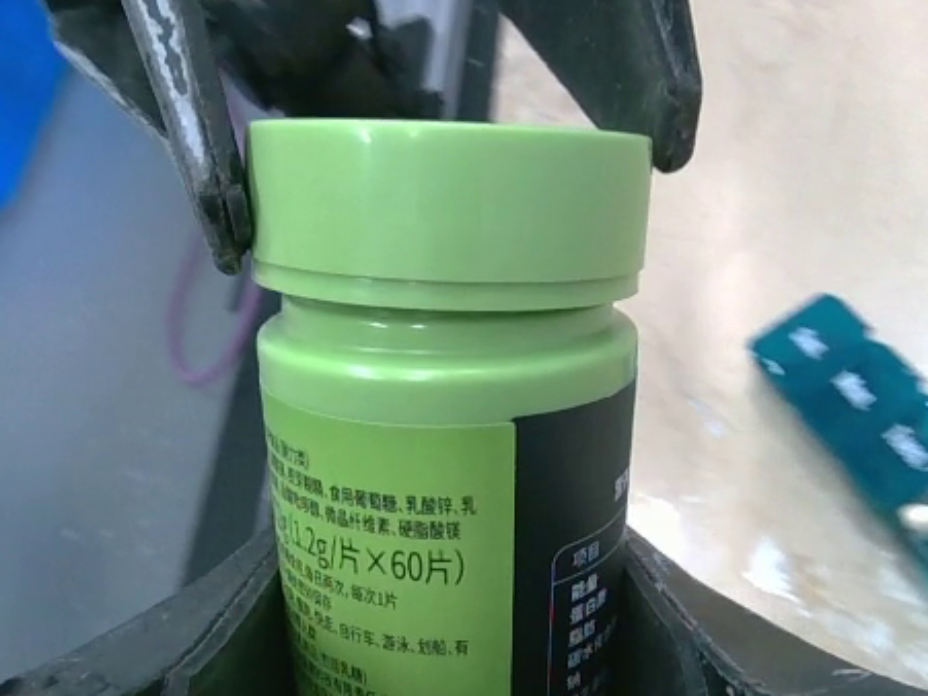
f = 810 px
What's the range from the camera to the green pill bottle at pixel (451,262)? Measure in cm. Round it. 8 cm.
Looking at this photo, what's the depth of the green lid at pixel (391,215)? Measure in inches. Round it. 3 in.
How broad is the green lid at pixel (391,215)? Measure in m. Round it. 0.02 m.
